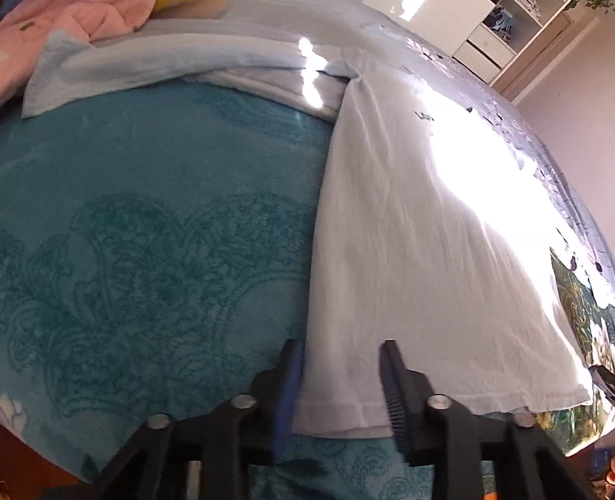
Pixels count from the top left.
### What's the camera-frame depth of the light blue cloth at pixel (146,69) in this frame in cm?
20.0 cm or so.

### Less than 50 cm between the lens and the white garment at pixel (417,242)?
Yes

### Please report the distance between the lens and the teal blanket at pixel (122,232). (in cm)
13.4 cm from the camera.

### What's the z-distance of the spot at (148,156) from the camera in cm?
Roughly 16.6 cm from the viewpoint.

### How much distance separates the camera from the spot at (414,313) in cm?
Looks like 16.9 cm.

